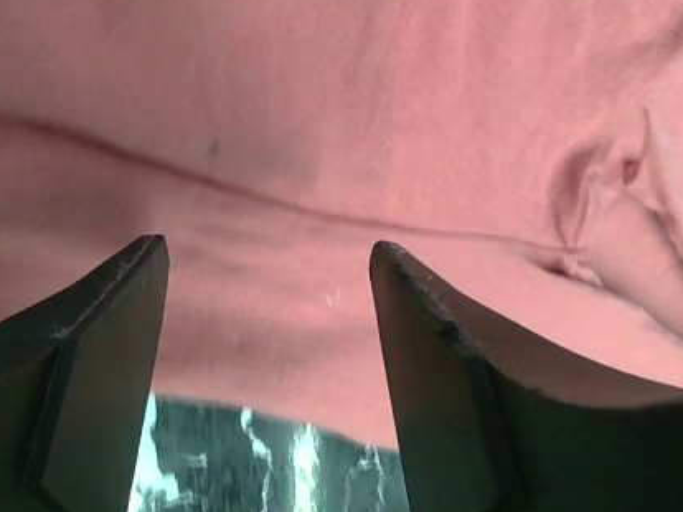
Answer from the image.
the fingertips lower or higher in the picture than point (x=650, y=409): higher
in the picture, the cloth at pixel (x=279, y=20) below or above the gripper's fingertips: above
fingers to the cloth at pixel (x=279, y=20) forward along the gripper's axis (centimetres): 4.9
